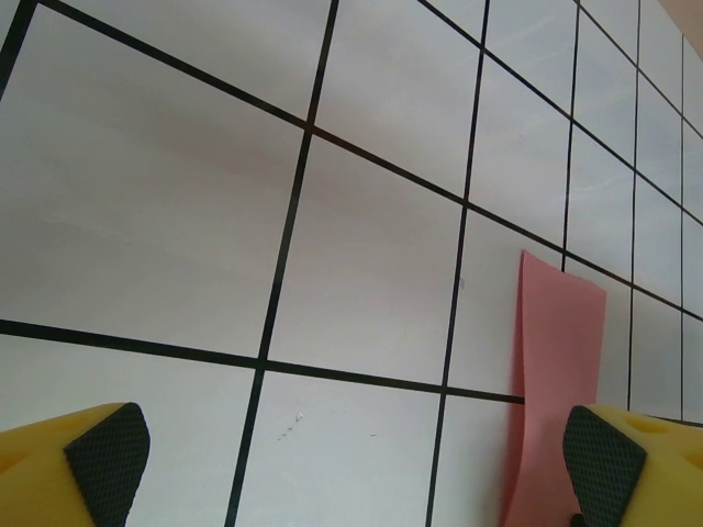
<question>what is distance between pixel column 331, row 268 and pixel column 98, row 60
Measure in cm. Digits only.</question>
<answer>11.1</answer>
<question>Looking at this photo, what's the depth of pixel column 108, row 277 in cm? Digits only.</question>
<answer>13.8</answer>
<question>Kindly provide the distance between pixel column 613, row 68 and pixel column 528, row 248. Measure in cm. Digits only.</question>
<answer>20.8</answer>
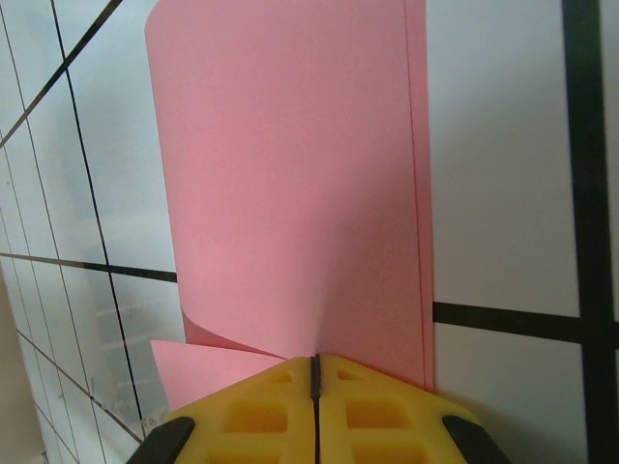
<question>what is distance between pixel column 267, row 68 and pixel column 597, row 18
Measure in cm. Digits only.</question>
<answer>6.2</answer>
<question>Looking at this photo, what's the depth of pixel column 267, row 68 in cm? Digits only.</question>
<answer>8.8</answer>
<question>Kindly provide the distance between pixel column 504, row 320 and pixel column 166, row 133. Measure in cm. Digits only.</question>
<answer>11.0</answer>
